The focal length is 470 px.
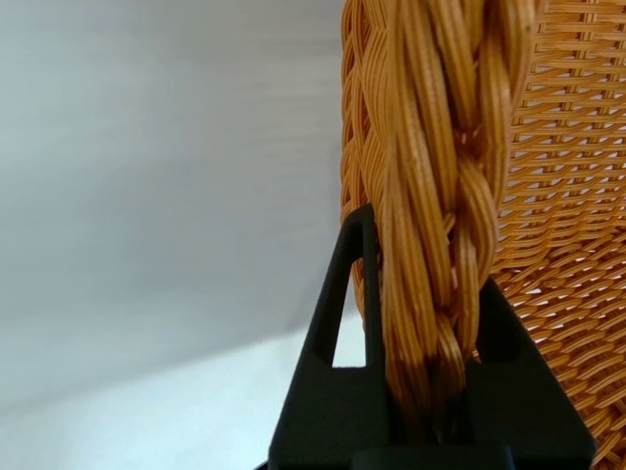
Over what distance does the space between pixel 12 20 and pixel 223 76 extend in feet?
0.214

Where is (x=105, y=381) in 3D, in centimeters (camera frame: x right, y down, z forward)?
(-9.9, 7.0, 23.6)

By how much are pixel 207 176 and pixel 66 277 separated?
0.070 m

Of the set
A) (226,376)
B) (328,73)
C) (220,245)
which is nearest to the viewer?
(328,73)

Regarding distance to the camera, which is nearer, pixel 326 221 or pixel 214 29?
pixel 214 29

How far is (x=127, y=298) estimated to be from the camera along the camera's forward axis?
21.8 centimetres

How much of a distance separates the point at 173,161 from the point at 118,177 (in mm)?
21

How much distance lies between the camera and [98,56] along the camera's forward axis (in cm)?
16.7

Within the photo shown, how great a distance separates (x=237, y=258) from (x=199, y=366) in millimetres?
68

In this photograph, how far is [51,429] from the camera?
0.780 feet

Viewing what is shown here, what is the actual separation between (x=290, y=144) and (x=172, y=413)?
16.3cm

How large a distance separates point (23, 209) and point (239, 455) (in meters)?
0.205

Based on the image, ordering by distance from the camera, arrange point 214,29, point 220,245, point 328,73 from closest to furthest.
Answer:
point 214,29 < point 328,73 < point 220,245

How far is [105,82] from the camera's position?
0.171 meters

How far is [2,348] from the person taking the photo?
0.207 meters

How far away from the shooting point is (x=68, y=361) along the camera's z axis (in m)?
0.222

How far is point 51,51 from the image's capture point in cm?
16.1

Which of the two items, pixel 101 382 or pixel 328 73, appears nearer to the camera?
pixel 328 73

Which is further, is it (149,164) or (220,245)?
(220,245)

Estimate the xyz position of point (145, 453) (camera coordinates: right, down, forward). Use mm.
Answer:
(-93, 123, 272)

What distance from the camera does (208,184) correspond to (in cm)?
20.5

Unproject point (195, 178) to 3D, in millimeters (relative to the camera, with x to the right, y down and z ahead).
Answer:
(-48, -23, 201)

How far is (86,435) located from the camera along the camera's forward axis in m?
0.249
